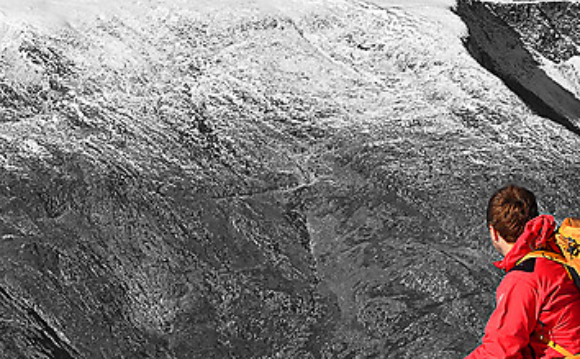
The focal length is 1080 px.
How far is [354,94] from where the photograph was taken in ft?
255

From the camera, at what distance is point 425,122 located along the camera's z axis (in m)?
74.3

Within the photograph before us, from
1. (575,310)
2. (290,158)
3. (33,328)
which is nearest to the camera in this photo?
(575,310)

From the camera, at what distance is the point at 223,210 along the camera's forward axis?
65.8 metres

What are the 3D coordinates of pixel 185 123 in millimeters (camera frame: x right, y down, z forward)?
(-7025, -3747, 72975)

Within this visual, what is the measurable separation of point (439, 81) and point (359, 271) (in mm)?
22504

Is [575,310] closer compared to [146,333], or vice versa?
[575,310]

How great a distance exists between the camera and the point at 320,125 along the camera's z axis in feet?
245

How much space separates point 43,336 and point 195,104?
26751 mm

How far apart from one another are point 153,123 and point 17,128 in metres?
9.05

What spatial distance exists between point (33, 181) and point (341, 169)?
19724 millimetres

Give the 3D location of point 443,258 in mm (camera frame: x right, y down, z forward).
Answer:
(8547, 4431, 61355)

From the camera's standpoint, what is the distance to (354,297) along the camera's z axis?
5981cm

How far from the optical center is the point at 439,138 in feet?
238

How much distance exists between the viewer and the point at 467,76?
263 feet

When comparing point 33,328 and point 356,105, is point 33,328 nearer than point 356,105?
Yes

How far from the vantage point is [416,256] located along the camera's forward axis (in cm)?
6175

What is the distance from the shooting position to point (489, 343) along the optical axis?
11419 millimetres

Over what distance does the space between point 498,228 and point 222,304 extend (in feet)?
160

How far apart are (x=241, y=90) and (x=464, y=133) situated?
1577 cm

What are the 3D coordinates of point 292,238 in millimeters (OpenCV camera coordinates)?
(130, 3540, 64976)

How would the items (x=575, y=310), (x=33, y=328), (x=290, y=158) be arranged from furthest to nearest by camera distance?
(x=290, y=158), (x=33, y=328), (x=575, y=310)

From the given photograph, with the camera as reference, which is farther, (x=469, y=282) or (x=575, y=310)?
(x=469, y=282)
